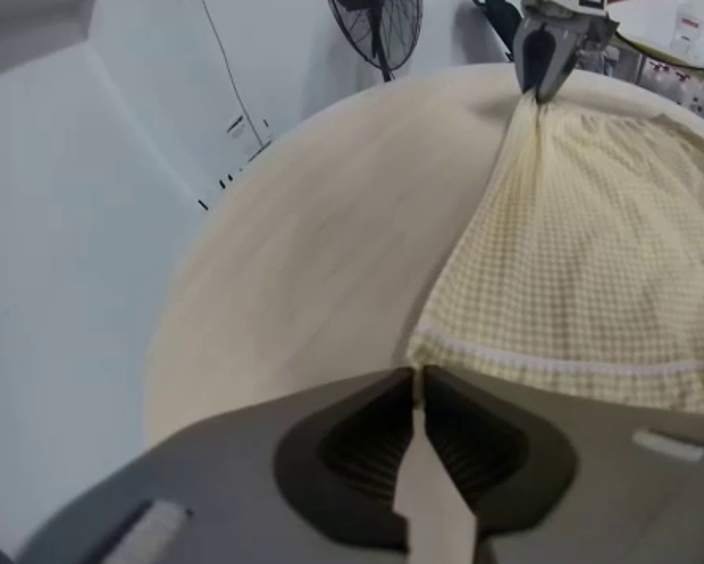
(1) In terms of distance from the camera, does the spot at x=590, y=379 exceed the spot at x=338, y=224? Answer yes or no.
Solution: no
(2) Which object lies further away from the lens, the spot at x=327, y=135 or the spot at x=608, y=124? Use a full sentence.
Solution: In this photo, of the spot at x=327, y=135 and the spot at x=608, y=124, the more distant one is the spot at x=327, y=135.
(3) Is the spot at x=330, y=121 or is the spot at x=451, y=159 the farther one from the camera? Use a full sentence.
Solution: In terms of distance to the camera, between the spot at x=330, y=121 and the spot at x=451, y=159 the larger belongs to the spot at x=330, y=121.
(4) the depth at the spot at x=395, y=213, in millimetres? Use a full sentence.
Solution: The distance from the camera to the spot at x=395, y=213 is 219mm.
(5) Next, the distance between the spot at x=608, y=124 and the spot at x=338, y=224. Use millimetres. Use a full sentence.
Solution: The straight-line distance between the spot at x=608, y=124 and the spot at x=338, y=224 is 396mm.
